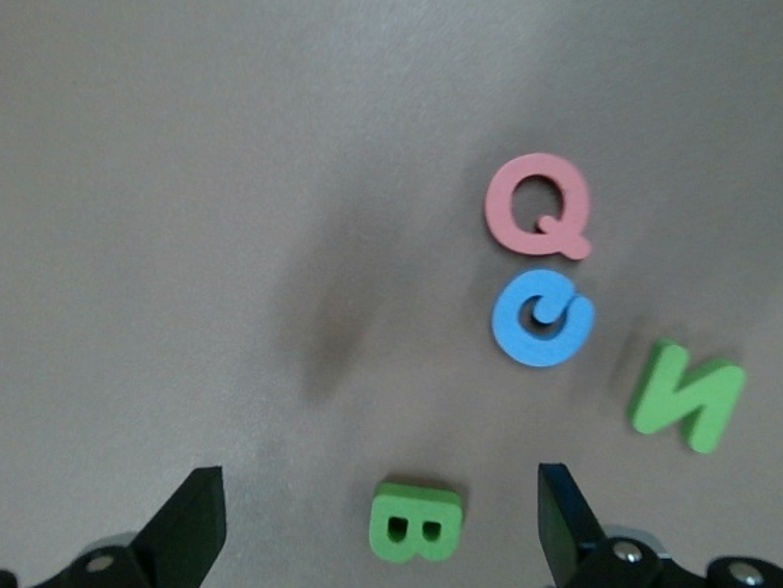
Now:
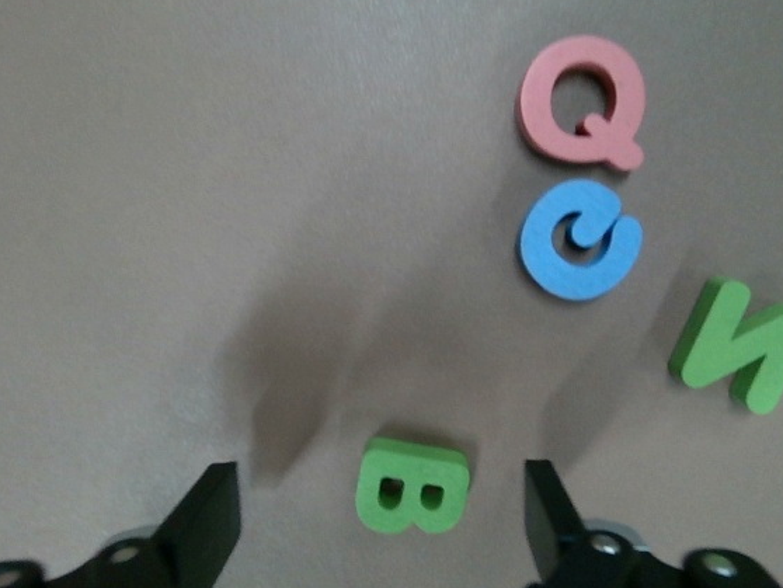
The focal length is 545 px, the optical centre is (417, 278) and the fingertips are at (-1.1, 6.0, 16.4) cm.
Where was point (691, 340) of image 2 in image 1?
[640, 394]
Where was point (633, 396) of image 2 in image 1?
[597, 441]
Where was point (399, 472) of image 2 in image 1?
[403, 512]
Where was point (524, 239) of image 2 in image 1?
[495, 319]
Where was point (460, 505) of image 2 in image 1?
[456, 537]
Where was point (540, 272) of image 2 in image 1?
[510, 346]
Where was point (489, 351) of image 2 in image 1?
[472, 409]
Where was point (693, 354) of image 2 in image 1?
[643, 406]
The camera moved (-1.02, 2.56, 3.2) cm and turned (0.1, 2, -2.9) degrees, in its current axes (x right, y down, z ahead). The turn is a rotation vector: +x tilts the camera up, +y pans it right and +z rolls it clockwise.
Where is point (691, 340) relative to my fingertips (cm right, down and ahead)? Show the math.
Same point in image 1: (640, 394)
Lens distortion: small
With the camera's turn undone = (640, 394) rotated by (-0.1, -2, 2.9) degrees = (612, 404)
Disparity in x = 612 - 691 = -79 px
Pixels from centre = 612 - 417 = 195 px
Depth = (focal length * move right - pixels from centre * move ahead) / disparity = (545 * (-1.02) - 195 * 3.2) / (-79) = (-555.9 - 624) / (-79) = -1179.9 / (-79) = 14.9 cm
Right of the camera = (x - centre x) * depth / focal length = (691 - 417) * 14.9 / 545 = 7.5 cm
Down from the camera = (y - centre y) * depth / focal length = (340 - 278) * 14.9 / 545 = 1.7 cm
From the fingertips = (right, down, depth) - fingertips = (7.5, 1.7, 14.9) - (-1.1, 6.0, 16.4) = (8.6, -4.3, -1.5) cm
Is that point where the fingertips would close? no
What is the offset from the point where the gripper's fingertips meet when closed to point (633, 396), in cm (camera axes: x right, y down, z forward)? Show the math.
Same point in image 1: (597, 441)
Lens distortion: small
With the camera's turn undone = (597, 441) rotated by (-0.1, -2, 2.9) degrees = (568, 449)
Disparity in x = 568 - 633 = -65 px
Pixels from centre = 568 - 417 = 151 px
Depth = (focal length * move right - pixels from centre * move ahead) / disparity = (545 * (-1.02) - 151 * 3.2) / (-65) = (-555.9 - 483.2) / (-65) = -1039.1 / (-65) = 16.0 cm
Right of the camera = (x - centre x) * depth / focal length = (633 - 417) * 16.0 / 545 = 6.3 cm
Down from the camera = (y - centre y) * depth / focal length = (396 - 278) * 16.0 / 545 = 3.5 cm
From the fingertips = (right, down, depth) - fingertips = (6.3, 3.5, 16.0) - (-1.1, 6.0, 16.4) = (7.4, -2.5, -0.4) cm
Is that point where the fingertips would close? no
